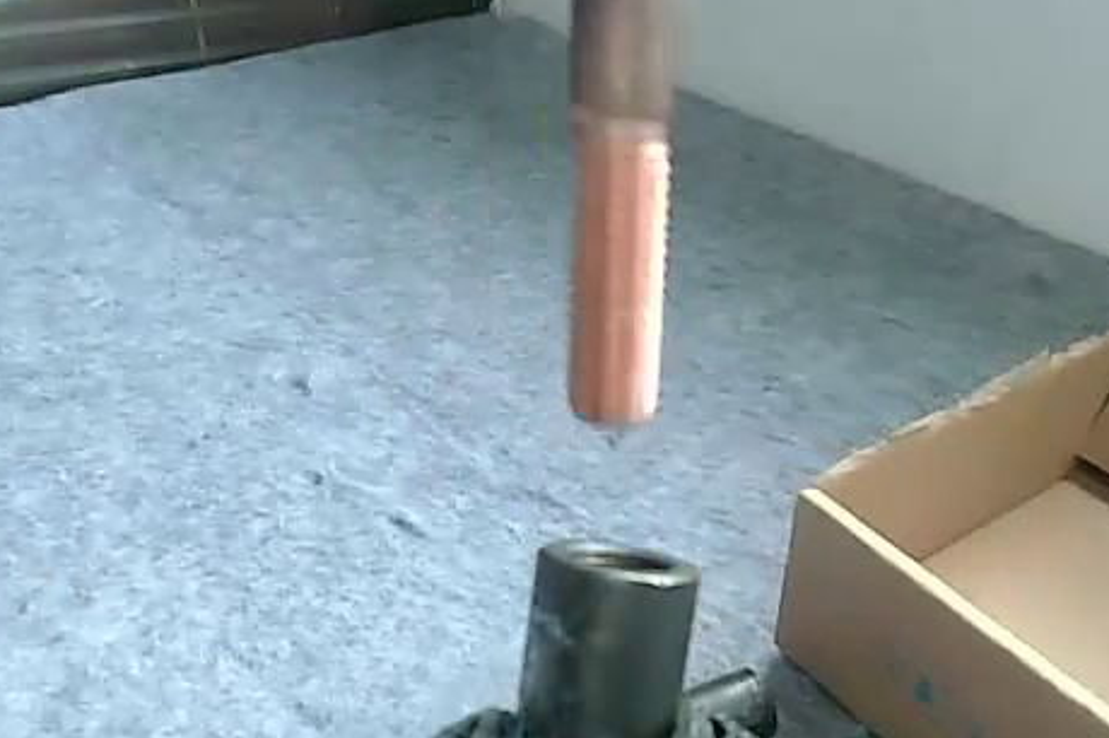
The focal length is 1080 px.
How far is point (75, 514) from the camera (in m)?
0.317
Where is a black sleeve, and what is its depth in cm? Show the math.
Pixel: (596, 705)
Edge pixels: (518, 703), (673, 725)
Size in the image = √((673 − 518)² + (725 − 703)²) = 157 px
Physical size ≈ 1.6 cm
Distance from the camera = focal length × physical size / size in the image = 1080 × 1.6 / 157 = 11.0 cm
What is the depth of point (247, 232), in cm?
45.9
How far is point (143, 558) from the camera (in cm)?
30.3
